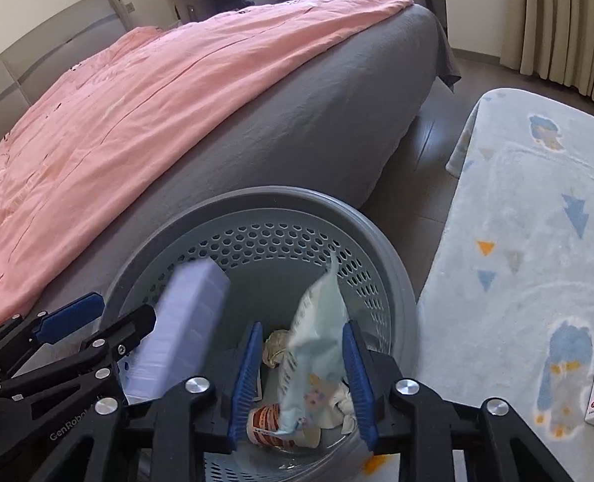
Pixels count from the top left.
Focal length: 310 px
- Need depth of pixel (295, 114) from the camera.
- 39.5 cm.
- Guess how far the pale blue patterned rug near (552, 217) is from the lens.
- 20.4 cm.
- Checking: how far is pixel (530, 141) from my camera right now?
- 26.8 cm.
